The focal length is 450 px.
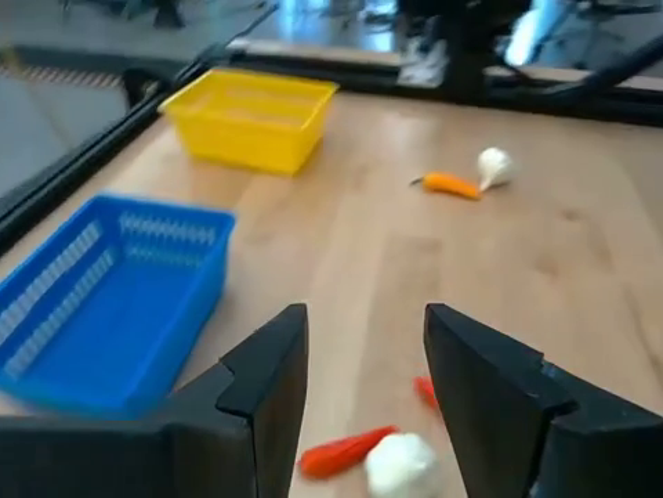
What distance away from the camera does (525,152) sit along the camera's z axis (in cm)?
50.0

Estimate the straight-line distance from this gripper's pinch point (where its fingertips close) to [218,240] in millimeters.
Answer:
203

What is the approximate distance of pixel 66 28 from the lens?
344.1cm

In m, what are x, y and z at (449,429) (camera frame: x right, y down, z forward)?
(0.024, 0.037, 0.092)

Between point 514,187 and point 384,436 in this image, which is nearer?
point 384,436

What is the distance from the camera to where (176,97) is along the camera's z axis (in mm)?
455

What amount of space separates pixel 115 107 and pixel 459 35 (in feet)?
7.806

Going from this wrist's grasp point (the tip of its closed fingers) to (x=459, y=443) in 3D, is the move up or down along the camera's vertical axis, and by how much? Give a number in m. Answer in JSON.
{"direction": "down", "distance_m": 0.018}

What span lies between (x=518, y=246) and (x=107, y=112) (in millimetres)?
2539

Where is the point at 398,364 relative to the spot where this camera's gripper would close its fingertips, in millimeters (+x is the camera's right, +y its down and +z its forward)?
(34, 55, 180)

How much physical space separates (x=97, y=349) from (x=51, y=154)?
2.178 m

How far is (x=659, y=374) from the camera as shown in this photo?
28.9cm

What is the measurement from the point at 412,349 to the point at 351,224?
0.137 meters

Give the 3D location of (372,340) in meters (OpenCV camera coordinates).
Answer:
(0.027, 0.062, 0.304)

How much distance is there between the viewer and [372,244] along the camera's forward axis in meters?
0.379

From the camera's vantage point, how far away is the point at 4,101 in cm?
248.4

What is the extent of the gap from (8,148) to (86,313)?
2.302 metres

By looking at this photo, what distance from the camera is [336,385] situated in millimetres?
278

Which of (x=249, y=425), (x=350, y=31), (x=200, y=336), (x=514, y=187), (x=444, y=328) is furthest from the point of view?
(x=350, y=31)

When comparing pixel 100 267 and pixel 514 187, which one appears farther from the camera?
pixel 514 187

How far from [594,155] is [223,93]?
42.8 cm

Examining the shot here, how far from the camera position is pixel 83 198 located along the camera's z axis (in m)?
0.418

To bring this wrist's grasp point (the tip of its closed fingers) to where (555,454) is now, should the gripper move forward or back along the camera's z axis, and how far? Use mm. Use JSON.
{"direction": "back", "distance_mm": 53}

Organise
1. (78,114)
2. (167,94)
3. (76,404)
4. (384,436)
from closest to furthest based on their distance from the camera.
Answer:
1. (76,404)
2. (384,436)
3. (167,94)
4. (78,114)

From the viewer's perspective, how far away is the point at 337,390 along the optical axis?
0.275 meters

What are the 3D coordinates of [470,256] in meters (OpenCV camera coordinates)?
(0.114, 0.006, 0.371)

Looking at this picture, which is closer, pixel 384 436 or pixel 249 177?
pixel 384 436
